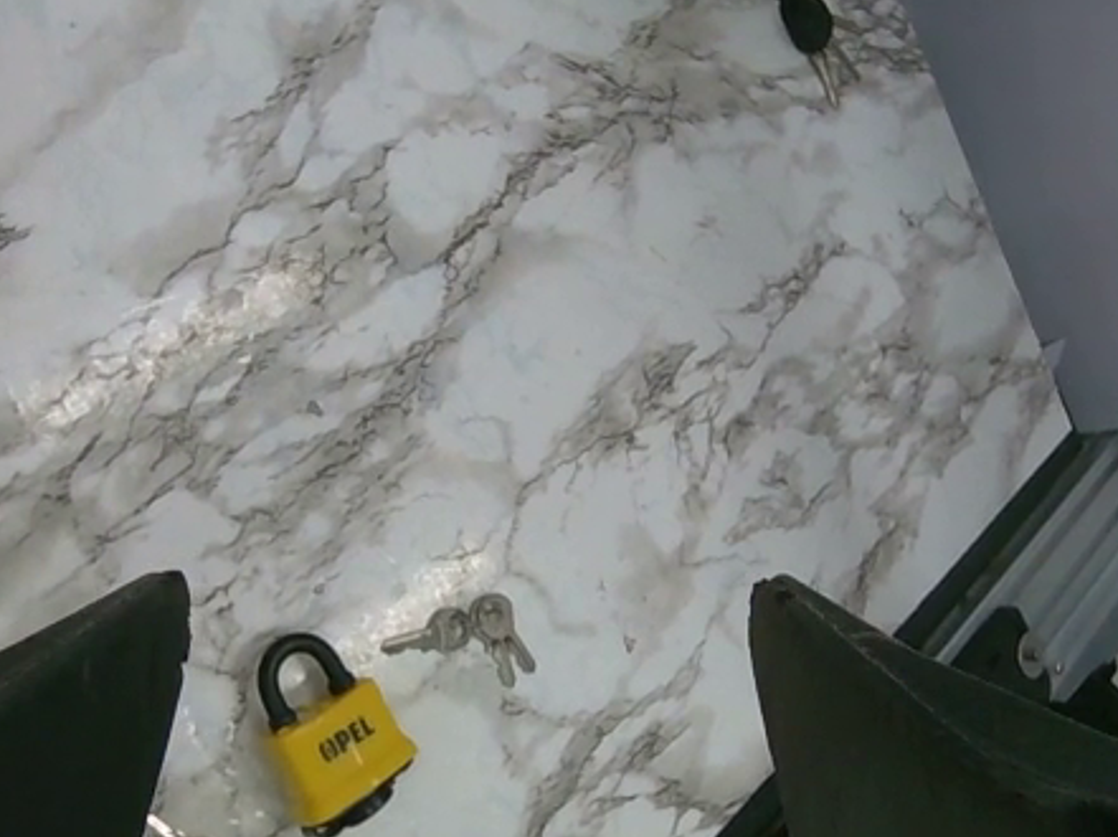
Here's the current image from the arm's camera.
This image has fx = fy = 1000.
Before the grasp: does the larger brass padlock fit within a 2 centimetres grip aperture? Yes or no?
No.

Length of the larger brass padlock, in centimetres?
Approximately 7.1 centimetres.

